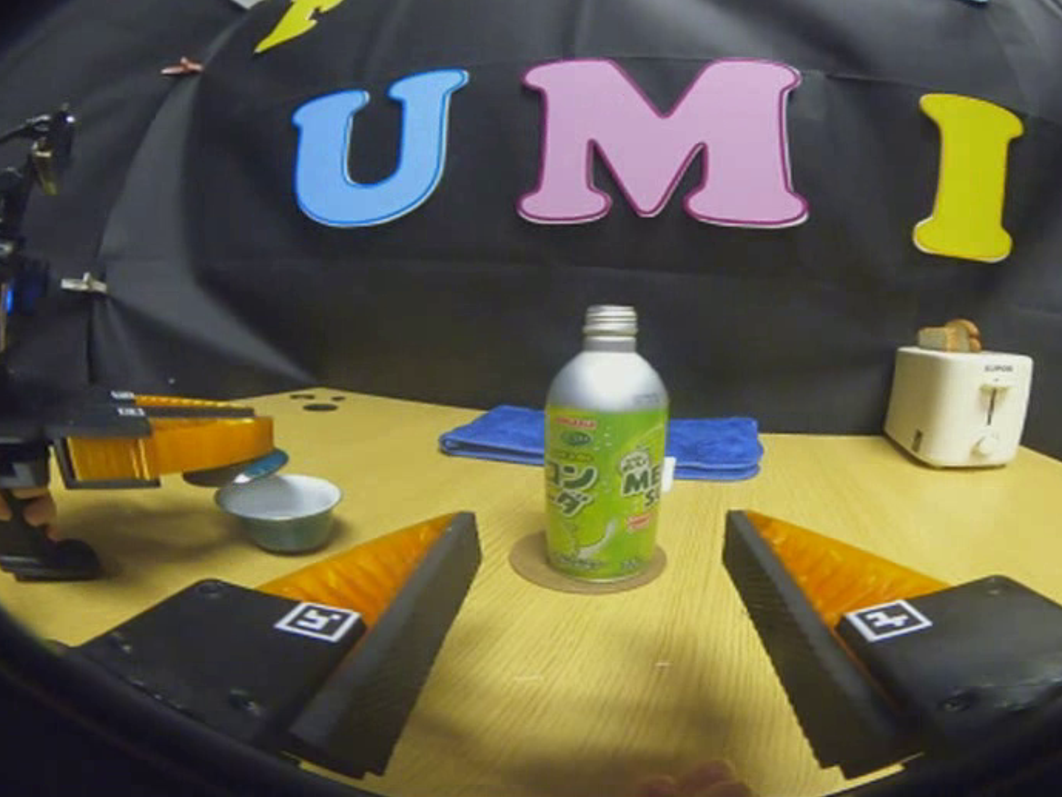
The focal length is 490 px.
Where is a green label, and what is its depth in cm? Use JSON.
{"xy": [603, 446], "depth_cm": 23.9}
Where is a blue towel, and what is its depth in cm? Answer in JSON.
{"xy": [712, 441], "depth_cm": 49.7}
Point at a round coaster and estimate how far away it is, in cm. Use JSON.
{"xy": [527, 554], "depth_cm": 28.1}
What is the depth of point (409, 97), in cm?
57.6
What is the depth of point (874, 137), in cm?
49.0
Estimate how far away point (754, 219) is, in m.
0.55
